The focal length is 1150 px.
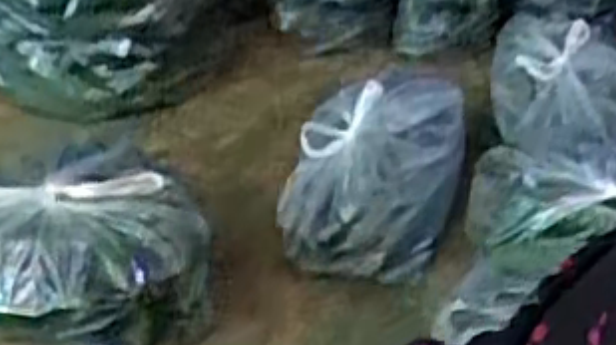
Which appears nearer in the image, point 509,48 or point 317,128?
point 317,128

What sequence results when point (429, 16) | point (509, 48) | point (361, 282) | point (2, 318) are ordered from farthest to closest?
point (429, 16) > point (509, 48) > point (361, 282) > point (2, 318)

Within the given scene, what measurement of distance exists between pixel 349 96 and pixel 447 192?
0.198 meters

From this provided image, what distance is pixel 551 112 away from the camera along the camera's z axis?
150.3 cm

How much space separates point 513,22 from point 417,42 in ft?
0.717

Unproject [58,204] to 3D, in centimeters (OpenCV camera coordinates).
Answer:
(-28.0, 3.6, 131.5)

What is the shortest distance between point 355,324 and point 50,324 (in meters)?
0.367

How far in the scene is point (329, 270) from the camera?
1.390 meters

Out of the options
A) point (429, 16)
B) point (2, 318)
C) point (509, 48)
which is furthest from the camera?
point (429, 16)

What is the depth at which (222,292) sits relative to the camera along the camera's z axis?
4.419 ft

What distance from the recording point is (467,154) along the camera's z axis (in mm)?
1487

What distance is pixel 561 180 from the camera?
1.258 meters

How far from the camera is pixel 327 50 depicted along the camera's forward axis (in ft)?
6.302

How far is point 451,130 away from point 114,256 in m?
0.469

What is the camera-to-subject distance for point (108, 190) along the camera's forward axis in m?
1.345

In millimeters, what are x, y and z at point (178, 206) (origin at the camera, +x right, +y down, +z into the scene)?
(-155, 41, 1394)

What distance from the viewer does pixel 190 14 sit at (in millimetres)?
1864

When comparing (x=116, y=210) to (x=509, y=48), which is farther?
(x=509, y=48)

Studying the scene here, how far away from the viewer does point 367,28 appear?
6.416 feet

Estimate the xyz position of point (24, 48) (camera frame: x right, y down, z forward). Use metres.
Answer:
(-0.404, -0.177, 1.676)

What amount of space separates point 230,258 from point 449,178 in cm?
29.6

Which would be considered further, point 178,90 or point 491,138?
point 178,90

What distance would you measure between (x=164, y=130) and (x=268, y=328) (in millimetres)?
420
